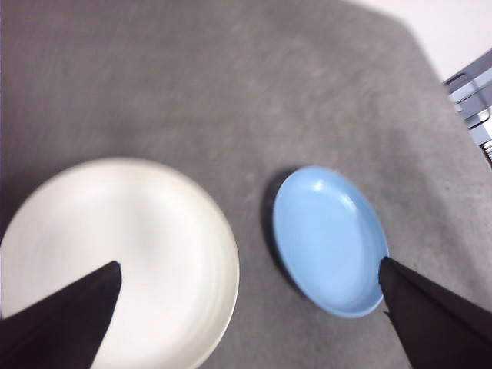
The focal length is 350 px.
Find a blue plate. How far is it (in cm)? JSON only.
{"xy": [330, 238], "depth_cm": 47.6}
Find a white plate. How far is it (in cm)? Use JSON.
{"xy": [132, 211], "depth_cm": 34.7}
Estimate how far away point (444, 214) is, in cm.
69.1
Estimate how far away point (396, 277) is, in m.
0.11
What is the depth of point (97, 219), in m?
0.33
